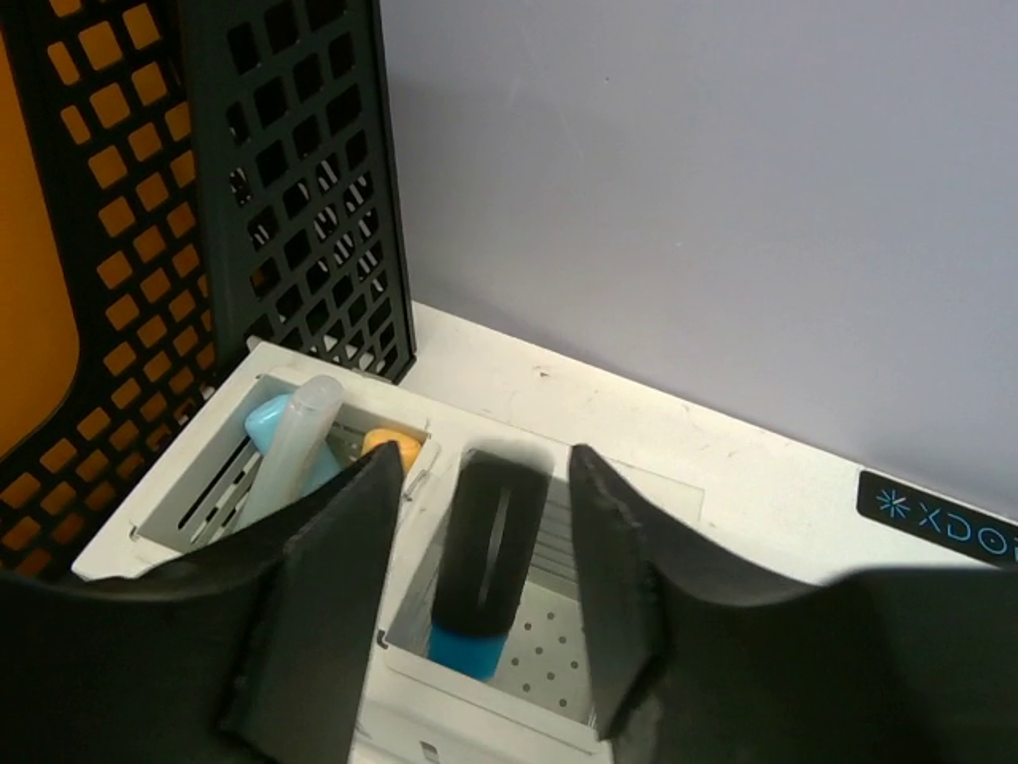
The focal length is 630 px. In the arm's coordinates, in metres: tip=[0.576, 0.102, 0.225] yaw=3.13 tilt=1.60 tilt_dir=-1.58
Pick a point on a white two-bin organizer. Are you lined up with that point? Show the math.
White two-bin organizer: pixel (425, 715)
Where the gripper would land, going straight down: (479, 568)
Error right in the image: about -0.014 m
Error up in the image: about -0.040 m
Image right, in the arm's axes = (cos(yaw), sin(yaw)) = (cos(3.13), sin(3.13)) = (-1.000, 0.012)
Image up, in the arm's axes = (-sin(yaw), cos(yaw)) = (-0.012, -1.000)
Move = error right * image right + error up * image up = -0.014 * (-1.000, 0.012) + (-0.040) * (-0.012, -1.000) = (0.014, 0.040) m
Goal = tip + move = (0.576, 0.102) + (0.014, 0.040) = (0.590, 0.142) m
Distance to move = sqrt(0.014^2 + 0.040^2) = 0.042 m
Lined up (within 0.02 m)? 0.042 >= 0.02, so no
